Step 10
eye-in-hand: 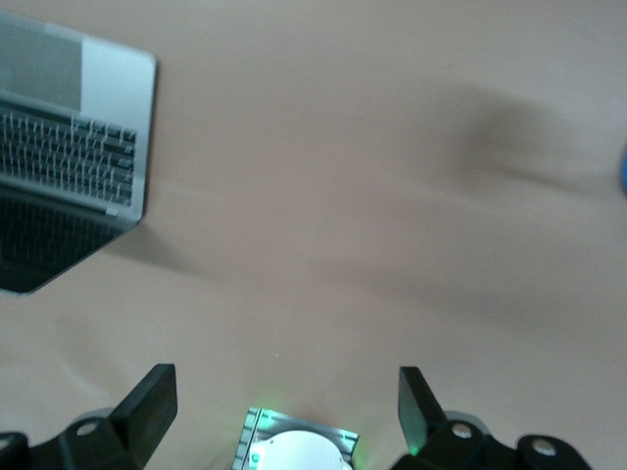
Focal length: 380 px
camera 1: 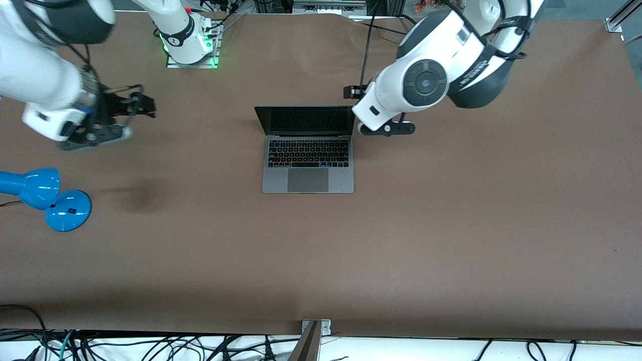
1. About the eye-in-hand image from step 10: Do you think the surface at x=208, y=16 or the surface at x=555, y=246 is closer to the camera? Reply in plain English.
The surface at x=208, y=16 is in front.
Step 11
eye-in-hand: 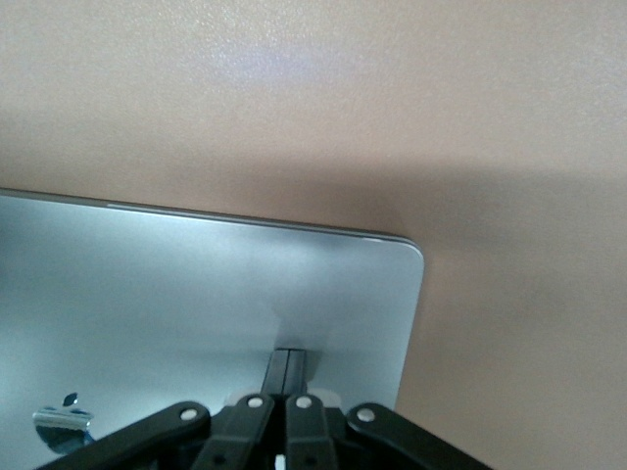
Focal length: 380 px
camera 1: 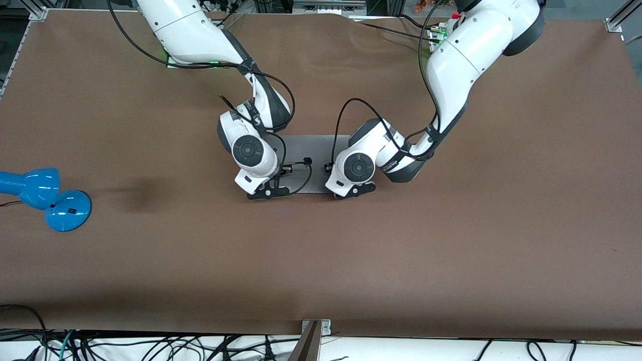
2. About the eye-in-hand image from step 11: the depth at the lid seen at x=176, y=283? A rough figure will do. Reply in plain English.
That's 155 millimeters.
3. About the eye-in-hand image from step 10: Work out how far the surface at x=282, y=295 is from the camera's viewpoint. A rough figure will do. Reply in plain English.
Close to 552 millimeters.
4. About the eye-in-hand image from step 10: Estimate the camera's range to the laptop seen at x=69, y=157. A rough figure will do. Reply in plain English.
Depth: 482 millimeters.
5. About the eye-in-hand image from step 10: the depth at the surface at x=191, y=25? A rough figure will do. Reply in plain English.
424 millimeters or so.
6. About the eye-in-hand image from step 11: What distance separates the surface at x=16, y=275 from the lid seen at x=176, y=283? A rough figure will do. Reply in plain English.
My estimate is 69 millimeters.
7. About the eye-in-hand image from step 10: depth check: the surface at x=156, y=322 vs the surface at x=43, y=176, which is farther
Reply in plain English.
The surface at x=156, y=322, by depth.
